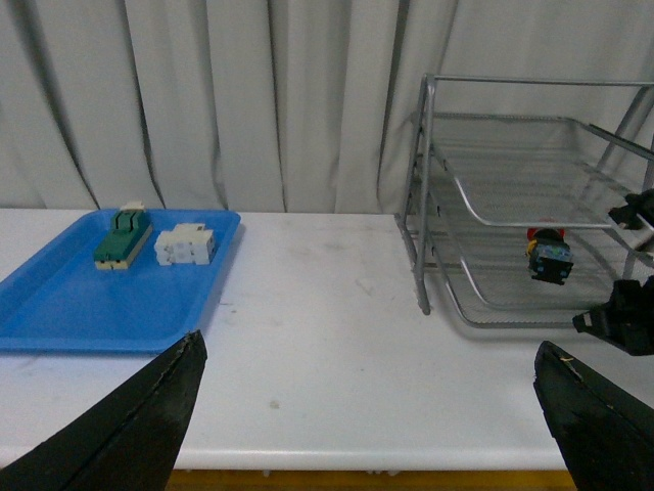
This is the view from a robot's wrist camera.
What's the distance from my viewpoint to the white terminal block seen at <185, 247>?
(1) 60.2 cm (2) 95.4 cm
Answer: (1) 60.2 cm
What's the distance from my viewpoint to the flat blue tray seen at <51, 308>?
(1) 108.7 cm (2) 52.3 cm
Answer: (2) 52.3 cm
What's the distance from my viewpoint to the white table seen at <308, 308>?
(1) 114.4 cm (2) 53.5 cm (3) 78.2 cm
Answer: (2) 53.5 cm
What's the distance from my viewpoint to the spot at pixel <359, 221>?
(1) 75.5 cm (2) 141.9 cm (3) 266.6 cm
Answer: (1) 75.5 cm
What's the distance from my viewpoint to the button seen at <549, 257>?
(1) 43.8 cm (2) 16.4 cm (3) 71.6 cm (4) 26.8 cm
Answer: (1) 43.8 cm
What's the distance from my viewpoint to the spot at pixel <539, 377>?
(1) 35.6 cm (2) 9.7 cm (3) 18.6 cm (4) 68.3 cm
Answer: (2) 9.7 cm
